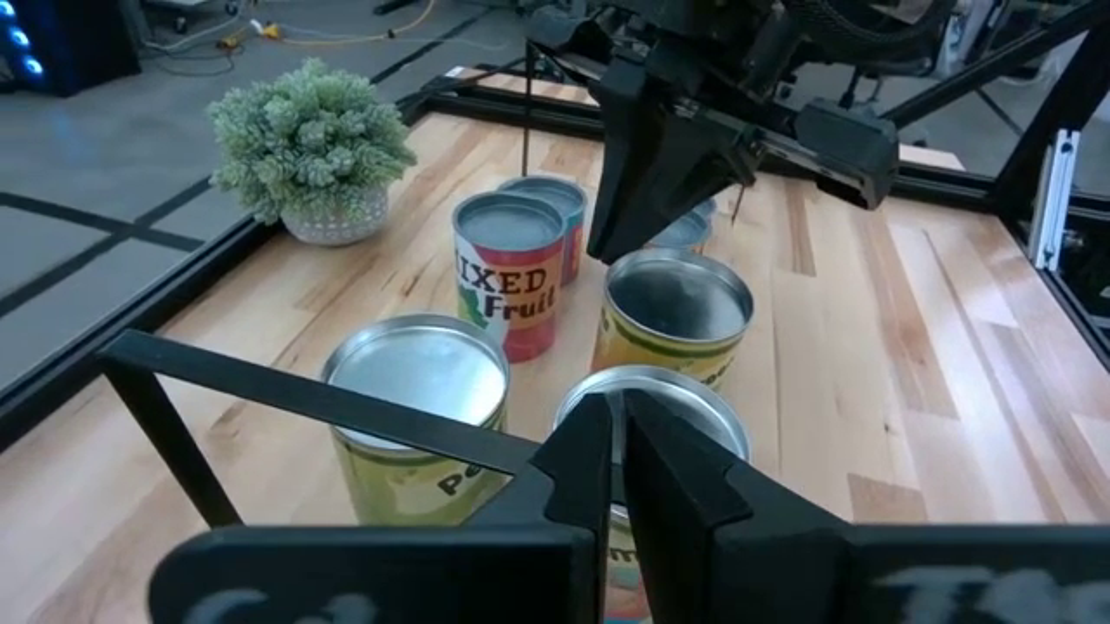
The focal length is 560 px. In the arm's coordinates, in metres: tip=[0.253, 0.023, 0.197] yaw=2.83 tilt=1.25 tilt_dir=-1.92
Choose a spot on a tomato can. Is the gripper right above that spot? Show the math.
Tomato can: at (677, 309)
Where the gripper would land: below the image
Offset right in the image ≈ 0.050 m
Offset up in the image ≈ 0.126 m
Image right, in the arm's axes = (cos(yaw), sin(yaw)) = (cos(2.83), sin(2.83)) = (-0.952, 0.307)
Image up, in the arm's axes = (-sin(yaw), cos(yaw)) = (-0.307, -0.952)
Move = offset right × image right + offset up × image up = 0.050 × (-0.952, 0.307) + 0.126 × (-0.307, -0.952) = (-0.086, -0.105) m
Goal = tip + move = (0.253, 0.023) + (-0.086, -0.105) = (0.167, -0.082) m
Length of the move = √((-0.086)² + (-0.105)²) = 0.136 m
Lined up (within 0.02 m)? 0.136 ≥ 0.02, so no
